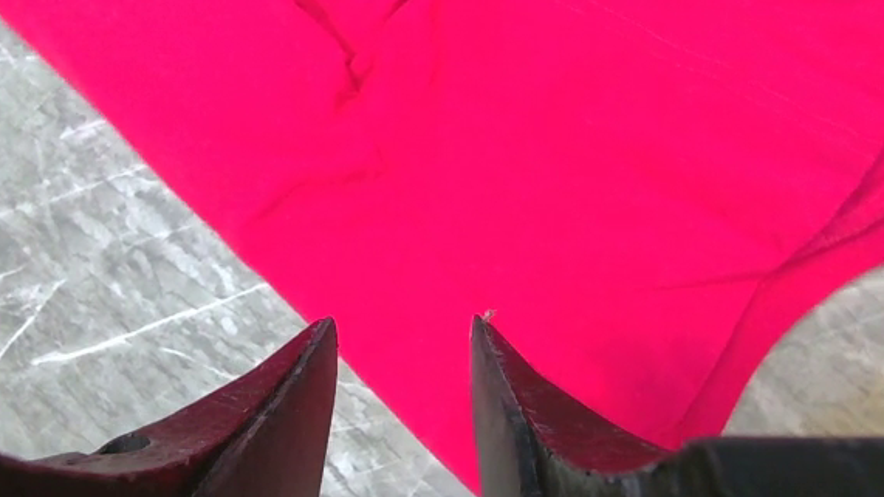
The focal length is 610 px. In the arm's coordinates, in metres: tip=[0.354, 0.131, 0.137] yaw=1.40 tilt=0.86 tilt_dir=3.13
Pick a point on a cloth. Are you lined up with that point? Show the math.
Cloth: pixel (601, 119)
Where the gripper would land if lowered straight down: (462, 294)
Gap right in the picture ≈ 0.058 m
Gap up in the picture ≈ 0.072 m
Picture right, in the arm's axes = (cos(yaw), sin(yaw)) = (cos(1.40), sin(1.40)) = (0.170, 0.985)
Picture up, in the arm's axes = (-sin(yaw), cos(yaw)) = (-0.985, 0.170)
Move = gap right × picture right + gap up × picture up = 0.058 × (0.170, 0.985) + 0.072 × (-0.985, 0.170) = (-0.061, 0.069) m
Goal = tip + move = (0.354, 0.131) + (-0.061, 0.069) = (0.293, 0.200) m
Distance to move = √((-0.061)² + 0.069²) = 0.092 m
Lined up (within 0.02 m)? 0.092 ≥ 0.02, so no
